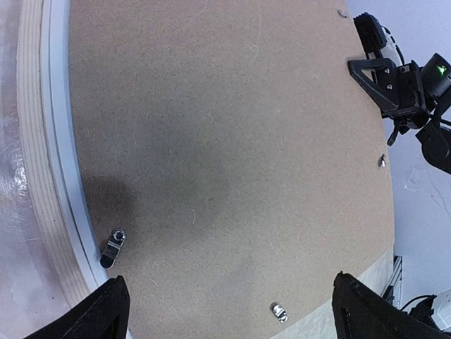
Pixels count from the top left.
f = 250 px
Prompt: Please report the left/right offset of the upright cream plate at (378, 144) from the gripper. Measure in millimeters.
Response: The camera can't see the upright cream plate from here.

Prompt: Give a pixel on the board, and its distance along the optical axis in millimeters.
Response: (225, 141), 173 millimeters

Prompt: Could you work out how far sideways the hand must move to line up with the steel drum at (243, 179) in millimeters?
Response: I can't tell, because I don't see any steel drum.

